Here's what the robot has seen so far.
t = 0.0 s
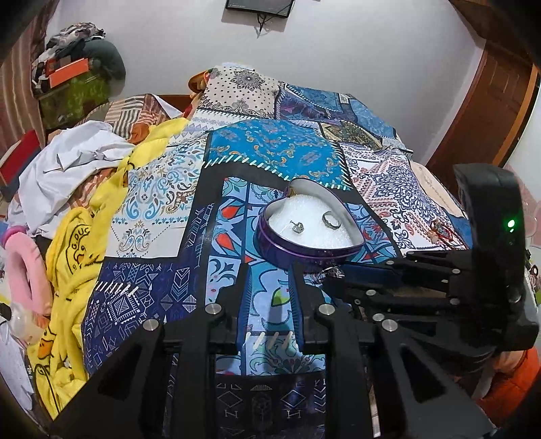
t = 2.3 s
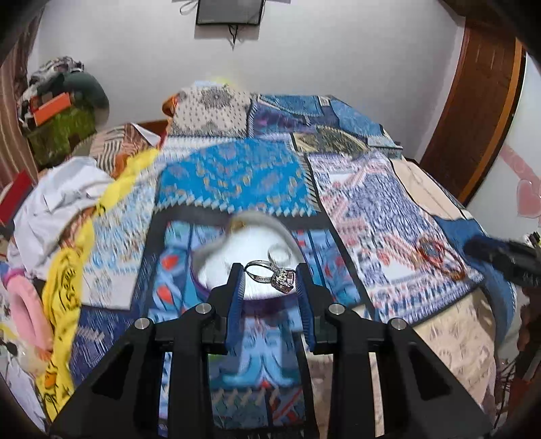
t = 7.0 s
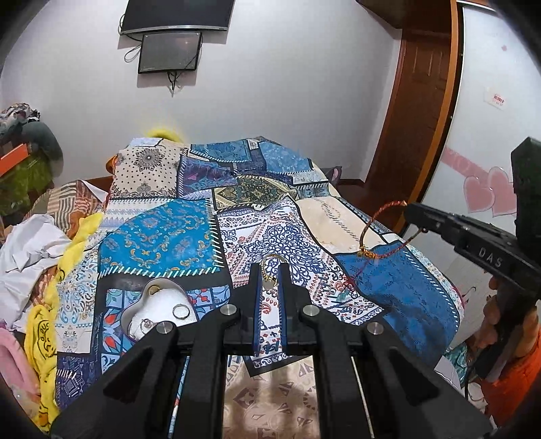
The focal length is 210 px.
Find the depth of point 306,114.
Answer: Point 306,114 sits 1.592 m from the camera.
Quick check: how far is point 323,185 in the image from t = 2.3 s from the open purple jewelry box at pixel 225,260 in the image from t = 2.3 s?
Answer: The real-world distance between point 323,185 in the image from t = 2.3 s and the open purple jewelry box at pixel 225,260 in the image from t = 2.3 s is approximately 0.199 m.
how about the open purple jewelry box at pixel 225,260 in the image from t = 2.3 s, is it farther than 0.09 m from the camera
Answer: yes
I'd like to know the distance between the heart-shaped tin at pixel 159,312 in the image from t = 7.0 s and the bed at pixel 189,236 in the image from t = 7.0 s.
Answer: A string stretched from the heart-shaped tin at pixel 159,312 in the image from t = 7.0 s to the bed at pixel 189,236 in the image from t = 7.0 s would measure 0.158 m.
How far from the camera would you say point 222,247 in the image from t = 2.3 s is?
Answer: The camera sees point 222,247 in the image from t = 2.3 s at a depth of 0.187 m.
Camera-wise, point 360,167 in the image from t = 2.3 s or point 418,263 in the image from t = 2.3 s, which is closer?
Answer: Of the two, point 360,167 in the image from t = 2.3 s and point 418,263 in the image from t = 2.3 s, the one nearest the camera is point 418,263 in the image from t = 2.3 s.
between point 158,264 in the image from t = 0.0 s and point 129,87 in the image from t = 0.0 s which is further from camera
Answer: Given point 158,264 in the image from t = 0.0 s and point 129,87 in the image from t = 0.0 s, the farther one from the lens is point 129,87 in the image from t = 0.0 s.
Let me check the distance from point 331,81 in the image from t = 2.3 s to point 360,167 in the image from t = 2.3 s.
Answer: From point 331,81 in the image from t = 2.3 s to point 360,167 in the image from t = 2.3 s it is 1.344 m.
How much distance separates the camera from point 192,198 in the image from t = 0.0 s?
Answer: Looking through the camera, point 192,198 in the image from t = 0.0 s is about 0.225 m away.
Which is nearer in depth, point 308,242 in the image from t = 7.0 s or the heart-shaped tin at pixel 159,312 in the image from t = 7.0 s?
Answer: Between the heart-shaped tin at pixel 159,312 in the image from t = 7.0 s and point 308,242 in the image from t = 7.0 s, the nearer to the camera turns out to be the heart-shaped tin at pixel 159,312 in the image from t = 7.0 s.
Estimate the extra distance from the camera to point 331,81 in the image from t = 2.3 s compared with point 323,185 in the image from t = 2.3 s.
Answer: From the viewpoint, point 331,81 in the image from t = 2.3 s is farther than point 323,185 in the image from t = 2.3 s by approximately 0.942 m.
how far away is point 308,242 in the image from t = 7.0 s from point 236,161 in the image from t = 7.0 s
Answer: The distance separating point 236,161 in the image from t = 7.0 s and point 308,242 in the image from t = 7.0 s is roughly 0.563 m.
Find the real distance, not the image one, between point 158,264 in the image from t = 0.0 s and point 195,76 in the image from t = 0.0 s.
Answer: The estimated distance from point 195,76 in the image from t = 0.0 s to point 158,264 in the image from t = 0.0 s is 0.691 m.
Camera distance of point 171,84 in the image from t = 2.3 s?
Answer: The camera sees point 171,84 in the image from t = 2.3 s at a depth of 1.087 m.
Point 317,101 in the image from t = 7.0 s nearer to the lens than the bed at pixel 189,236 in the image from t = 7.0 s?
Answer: no
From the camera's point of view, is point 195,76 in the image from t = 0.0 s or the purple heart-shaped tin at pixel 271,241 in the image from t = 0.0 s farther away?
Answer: Of the two, the purple heart-shaped tin at pixel 271,241 in the image from t = 0.0 s and point 195,76 in the image from t = 0.0 s, the farther is point 195,76 in the image from t = 0.0 s.
